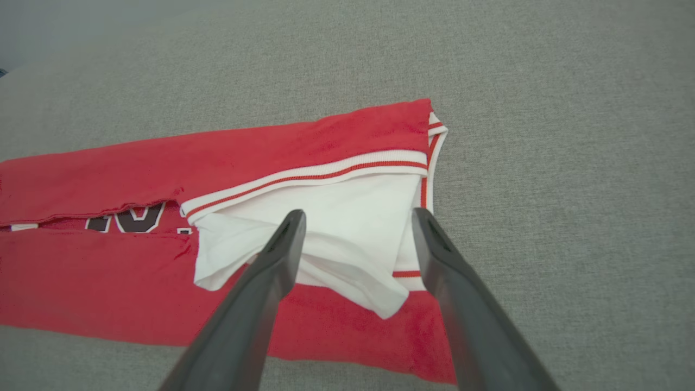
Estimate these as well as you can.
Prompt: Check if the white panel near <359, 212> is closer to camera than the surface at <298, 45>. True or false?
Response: True.

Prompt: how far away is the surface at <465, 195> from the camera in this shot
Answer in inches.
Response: 6.9

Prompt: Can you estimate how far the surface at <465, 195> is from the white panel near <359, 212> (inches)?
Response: 2.8

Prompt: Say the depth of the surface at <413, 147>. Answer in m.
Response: 0.175

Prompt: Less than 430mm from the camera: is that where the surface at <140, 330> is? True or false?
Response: True.

